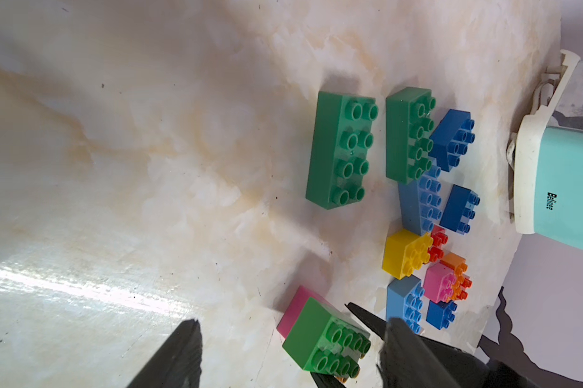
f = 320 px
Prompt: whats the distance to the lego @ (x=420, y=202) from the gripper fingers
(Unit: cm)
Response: 20.9 centimetres

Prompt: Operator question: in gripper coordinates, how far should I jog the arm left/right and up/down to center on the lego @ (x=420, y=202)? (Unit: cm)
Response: 11.3 centimetres to the right, 6.4 centimetres down

